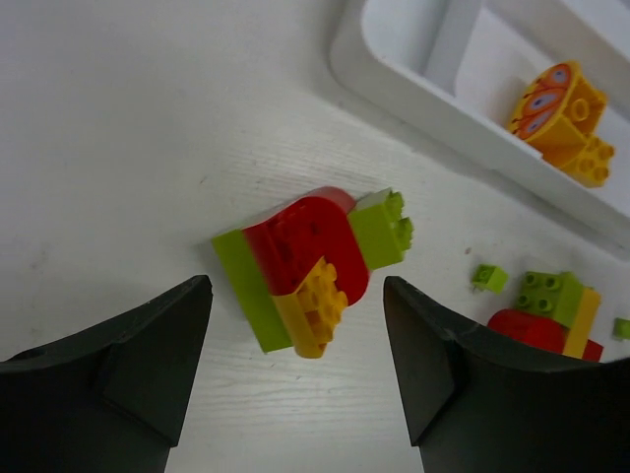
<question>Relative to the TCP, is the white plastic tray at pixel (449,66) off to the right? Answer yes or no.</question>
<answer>yes</answer>
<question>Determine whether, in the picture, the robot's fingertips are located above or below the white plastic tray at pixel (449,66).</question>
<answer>below</answer>
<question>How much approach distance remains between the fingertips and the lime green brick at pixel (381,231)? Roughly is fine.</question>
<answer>43 mm</answer>
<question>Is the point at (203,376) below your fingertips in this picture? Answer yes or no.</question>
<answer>yes</answer>
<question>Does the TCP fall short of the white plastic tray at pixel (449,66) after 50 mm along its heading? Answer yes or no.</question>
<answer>yes</answer>
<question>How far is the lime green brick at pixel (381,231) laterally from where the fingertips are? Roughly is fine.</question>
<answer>right: 38 mm</answer>
